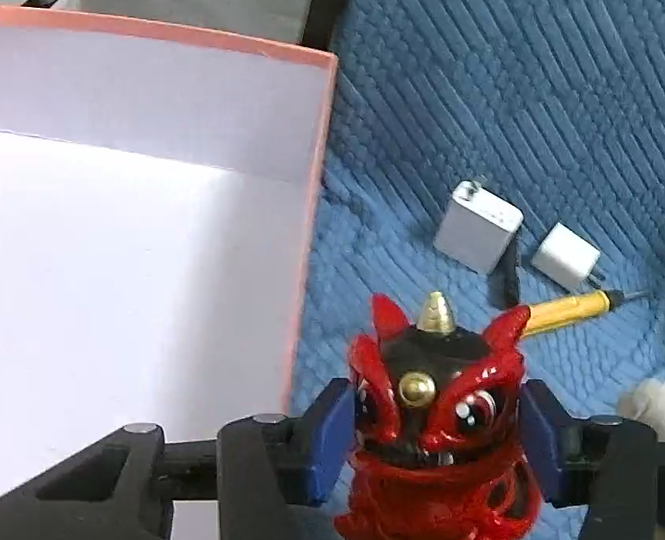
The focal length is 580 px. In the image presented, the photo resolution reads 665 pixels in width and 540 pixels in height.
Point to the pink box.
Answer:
[308,203]

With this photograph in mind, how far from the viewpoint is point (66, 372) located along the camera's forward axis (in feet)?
1.07

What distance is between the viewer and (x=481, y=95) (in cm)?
39.6

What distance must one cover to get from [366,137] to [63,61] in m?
0.24

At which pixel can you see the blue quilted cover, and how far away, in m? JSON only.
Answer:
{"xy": [598, 39], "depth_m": 0.358}

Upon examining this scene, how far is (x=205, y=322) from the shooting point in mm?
368

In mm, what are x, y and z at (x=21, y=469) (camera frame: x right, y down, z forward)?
(-176, 108, 281)

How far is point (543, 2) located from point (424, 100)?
10.8 centimetres

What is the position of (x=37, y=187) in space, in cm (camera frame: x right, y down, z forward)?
(-22.8, -6.0, 40.7)

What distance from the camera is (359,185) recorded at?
0.46 meters

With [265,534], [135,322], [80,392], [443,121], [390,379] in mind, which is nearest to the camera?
[265,534]

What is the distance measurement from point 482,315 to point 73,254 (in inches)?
11.46

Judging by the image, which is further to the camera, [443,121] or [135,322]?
[443,121]

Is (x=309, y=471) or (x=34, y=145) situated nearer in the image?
(x=309, y=471)

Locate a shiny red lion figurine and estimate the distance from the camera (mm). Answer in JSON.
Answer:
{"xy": [437, 430], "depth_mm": 133}

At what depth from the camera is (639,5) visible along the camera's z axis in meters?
0.34

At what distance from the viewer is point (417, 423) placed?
0.14 m

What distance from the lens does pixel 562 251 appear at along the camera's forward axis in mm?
434

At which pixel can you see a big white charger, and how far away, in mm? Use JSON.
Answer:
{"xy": [478, 239], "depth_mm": 422}

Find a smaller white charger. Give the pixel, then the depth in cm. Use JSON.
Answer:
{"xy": [566, 266], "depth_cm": 43.2}

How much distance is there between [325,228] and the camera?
17.19 inches

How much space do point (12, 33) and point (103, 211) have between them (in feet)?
0.51
